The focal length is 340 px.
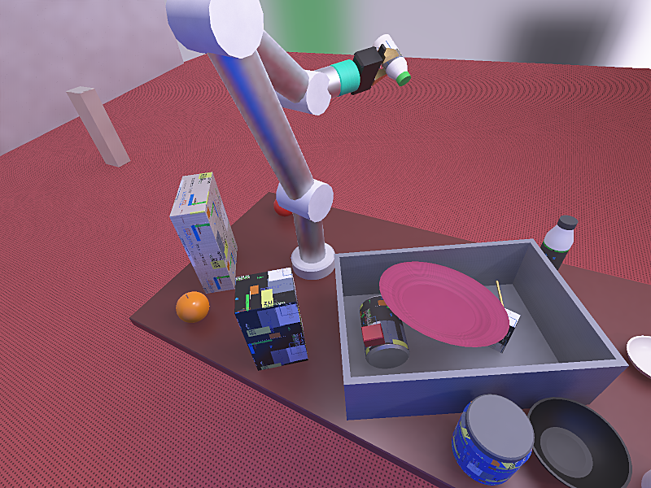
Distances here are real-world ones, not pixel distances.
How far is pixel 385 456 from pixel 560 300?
0.381 m

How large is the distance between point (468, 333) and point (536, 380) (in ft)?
0.336

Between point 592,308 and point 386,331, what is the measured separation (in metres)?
0.429

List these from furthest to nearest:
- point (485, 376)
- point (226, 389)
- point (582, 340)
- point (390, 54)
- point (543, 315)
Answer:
point (226, 389)
point (390, 54)
point (543, 315)
point (582, 340)
point (485, 376)

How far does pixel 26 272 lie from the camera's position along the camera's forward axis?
1.827 meters

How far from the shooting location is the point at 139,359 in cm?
138.0

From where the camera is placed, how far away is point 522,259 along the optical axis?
2.192 feet

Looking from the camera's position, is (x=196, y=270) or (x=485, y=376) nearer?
(x=485, y=376)

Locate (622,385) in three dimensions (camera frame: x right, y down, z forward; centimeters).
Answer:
(47.9, 22.9, 54.9)

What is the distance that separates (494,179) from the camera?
2167 mm

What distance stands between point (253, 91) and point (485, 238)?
1608mm

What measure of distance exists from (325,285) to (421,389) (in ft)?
1.085

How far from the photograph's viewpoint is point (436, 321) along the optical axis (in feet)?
1.748

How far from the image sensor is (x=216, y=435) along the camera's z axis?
114.0 cm

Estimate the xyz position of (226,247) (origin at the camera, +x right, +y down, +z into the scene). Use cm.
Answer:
(-21.9, 0.8, 75.3)

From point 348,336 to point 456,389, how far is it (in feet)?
0.729

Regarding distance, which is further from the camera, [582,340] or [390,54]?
[390,54]

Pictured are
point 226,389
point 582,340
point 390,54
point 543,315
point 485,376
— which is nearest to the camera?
point 485,376

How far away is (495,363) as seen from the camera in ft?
1.932

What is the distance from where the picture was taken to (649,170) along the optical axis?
6.936 feet

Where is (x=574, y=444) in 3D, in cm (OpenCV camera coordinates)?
(35.8, 28.9, 48.9)

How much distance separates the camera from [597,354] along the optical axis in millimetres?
493
